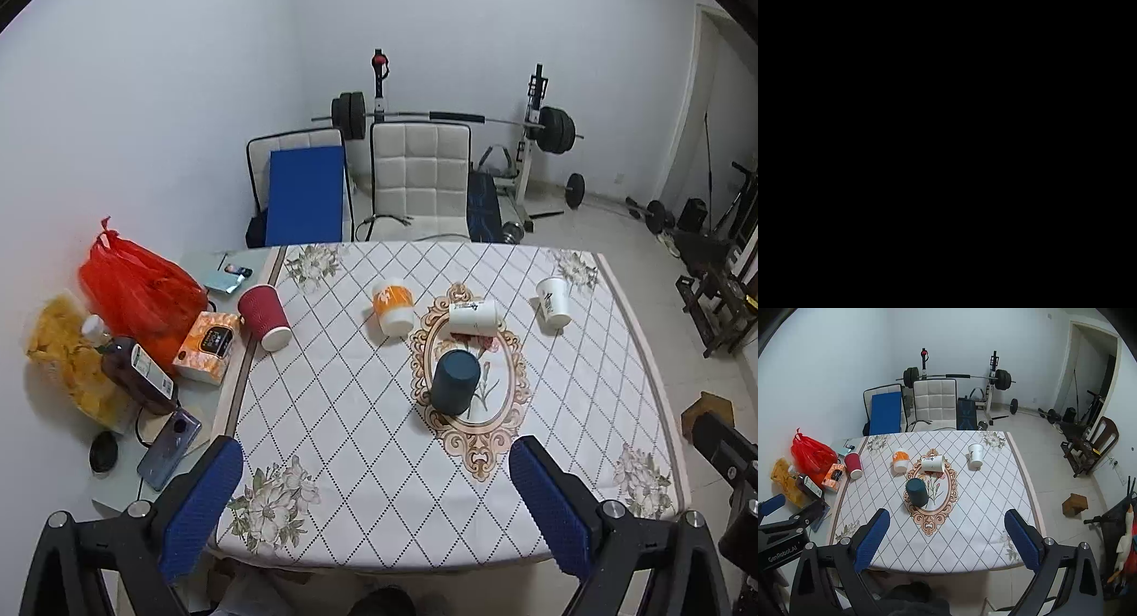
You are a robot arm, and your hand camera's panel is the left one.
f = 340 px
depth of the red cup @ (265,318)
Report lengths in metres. 0.592 m
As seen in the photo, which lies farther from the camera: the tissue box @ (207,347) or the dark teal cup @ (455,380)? the tissue box
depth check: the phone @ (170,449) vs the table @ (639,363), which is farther the table
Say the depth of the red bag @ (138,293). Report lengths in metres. 0.522 m
